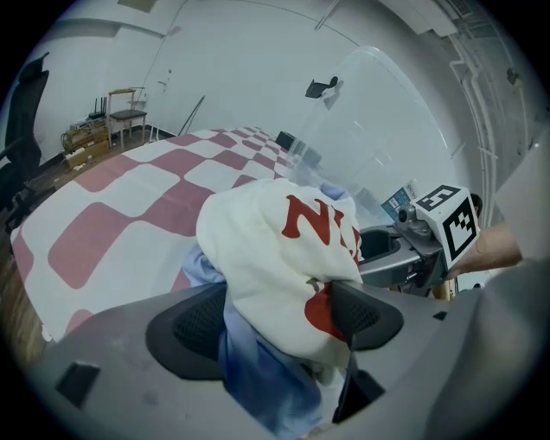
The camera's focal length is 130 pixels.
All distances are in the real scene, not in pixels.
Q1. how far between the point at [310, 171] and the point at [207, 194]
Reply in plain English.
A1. They're about 17.5 centimeters apart.

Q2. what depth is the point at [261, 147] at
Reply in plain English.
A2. Close to 43.8 centimeters.

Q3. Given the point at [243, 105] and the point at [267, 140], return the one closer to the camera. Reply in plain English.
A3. The point at [267, 140], it seems.

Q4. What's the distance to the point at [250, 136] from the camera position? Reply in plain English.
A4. Around 47.9 centimeters.

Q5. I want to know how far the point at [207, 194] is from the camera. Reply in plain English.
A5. I'd say 16.6 centimeters.

